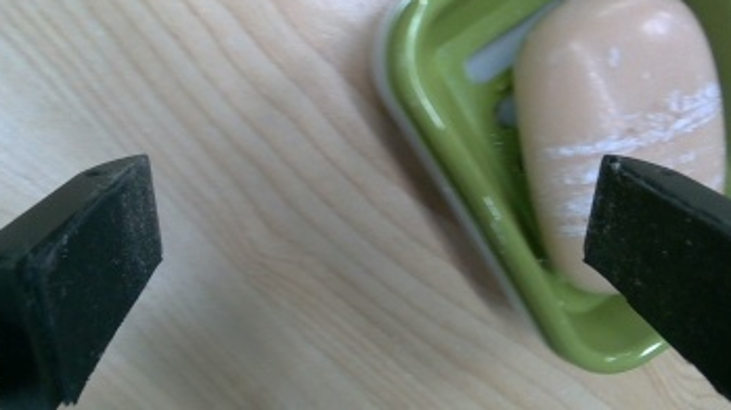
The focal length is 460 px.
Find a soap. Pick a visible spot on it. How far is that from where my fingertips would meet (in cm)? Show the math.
Where the fingertips would meet: at (382, 185), depth ≈ 11.2 cm
Soap: at (614, 105), depth ≈ 11.7 cm
Forward = object depth − fingertip depth = 11.7 − 11.2 = 0.5 cm
Right of the fingertips ≈ 6.1 cm
Down from the fingertips ≈ -2.0 cm
Distance = √(forward² + right² + down²) = √(0.5² + 6.1² + (-2.0)²) = 6.4 cm
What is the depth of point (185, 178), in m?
0.145
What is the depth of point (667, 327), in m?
0.075
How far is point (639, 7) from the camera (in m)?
0.118
